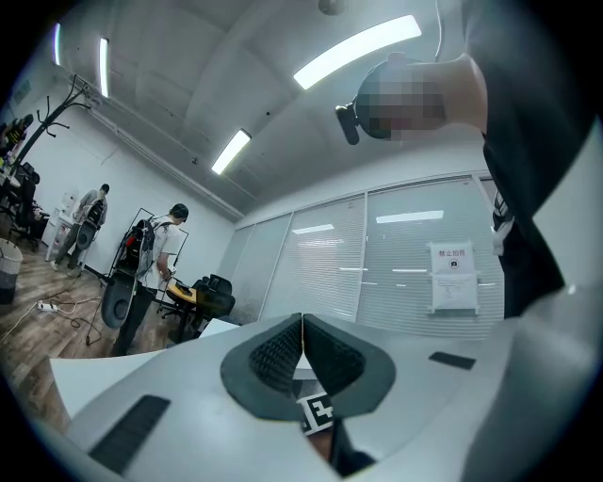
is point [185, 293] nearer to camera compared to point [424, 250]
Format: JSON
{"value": false}
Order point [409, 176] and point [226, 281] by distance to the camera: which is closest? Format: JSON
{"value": "point [409, 176]"}
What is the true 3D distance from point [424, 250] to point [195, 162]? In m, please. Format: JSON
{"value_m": 4.08}
